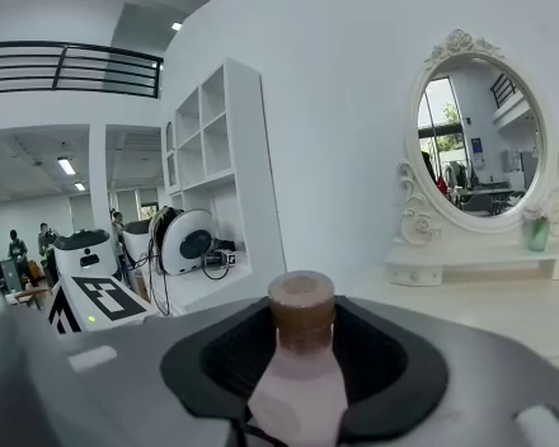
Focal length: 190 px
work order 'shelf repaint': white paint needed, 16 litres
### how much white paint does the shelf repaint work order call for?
it calls for 16 litres of white paint.

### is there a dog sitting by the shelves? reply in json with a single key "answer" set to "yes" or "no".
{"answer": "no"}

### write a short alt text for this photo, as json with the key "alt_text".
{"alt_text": "a gripper holding a bottle with a brown cap in a white room with shelves and an oval mirror"}

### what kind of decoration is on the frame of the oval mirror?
it has ornate carved flowers and scrolls on it.

### need distance the brown cap @ x=301, y=304 to point x=433, y=67
(in centimetres)
79.8 centimeters.

